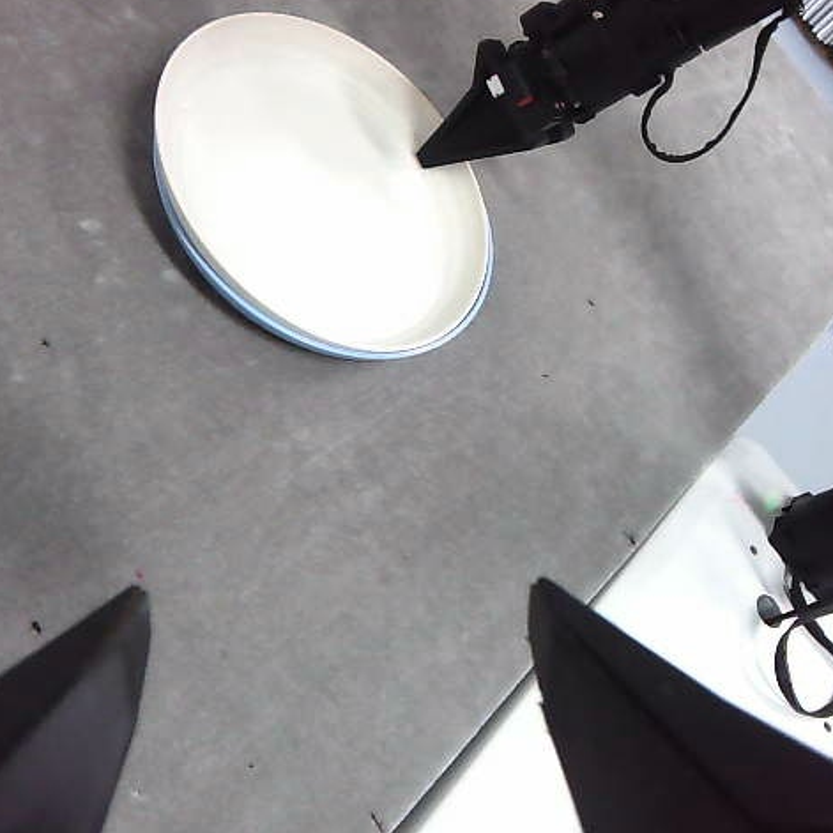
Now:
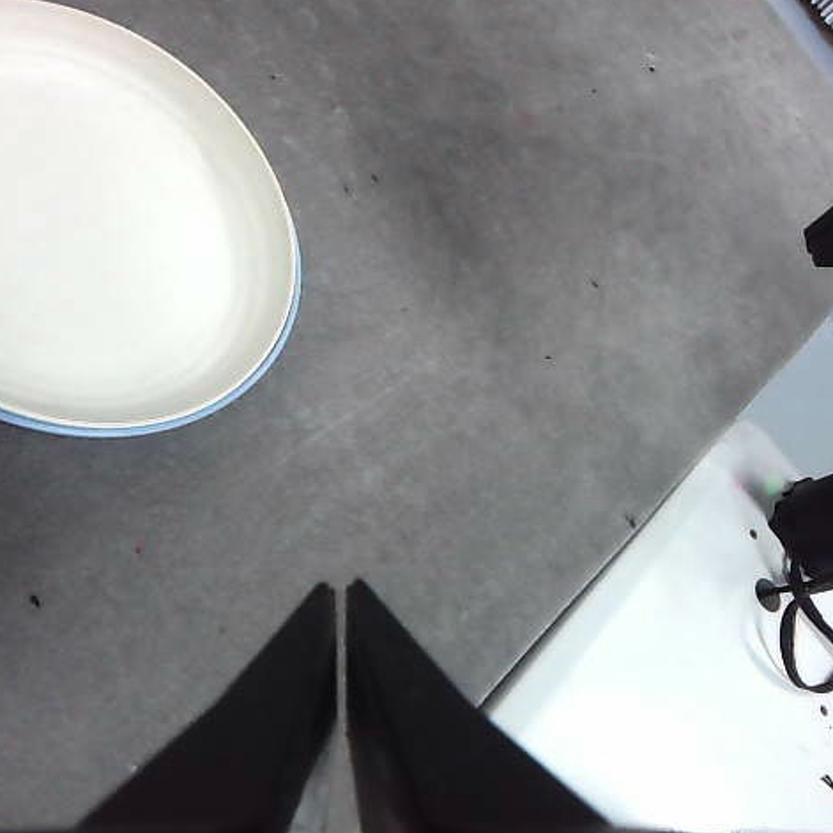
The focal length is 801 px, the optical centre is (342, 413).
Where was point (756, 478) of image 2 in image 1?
[755, 494]
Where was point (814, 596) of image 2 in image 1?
[817, 616]
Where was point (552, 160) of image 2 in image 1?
[547, 179]
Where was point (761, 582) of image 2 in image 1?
[762, 598]
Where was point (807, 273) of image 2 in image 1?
[802, 287]
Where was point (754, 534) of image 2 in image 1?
[754, 550]
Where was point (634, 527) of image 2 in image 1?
[634, 545]
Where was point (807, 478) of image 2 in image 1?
[806, 493]
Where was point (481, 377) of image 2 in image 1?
[480, 396]
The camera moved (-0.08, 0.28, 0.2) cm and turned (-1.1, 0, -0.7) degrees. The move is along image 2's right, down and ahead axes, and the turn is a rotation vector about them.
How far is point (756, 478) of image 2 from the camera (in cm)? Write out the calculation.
In image 1: (755, 494)
Lens distortion: small
With the camera's turn undone = (755, 494) rotated by (1.1, 0, 0.7) degrees = (753, 484)
Disparity in y = 484 - 478 = 6 px, too small to triangulate
Depth ≈ 52.5 cm
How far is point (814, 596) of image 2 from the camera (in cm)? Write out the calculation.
In image 1: (817, 616)
Lens distortion: small
With the camera's turn undone = (817, 616) rotated by (1.1, 0, 0.7) degrees = (812, 605)
Disparity in y = 605 - 596 = 9 px, too small to triangulate
Depth ≈ 50.6 cm
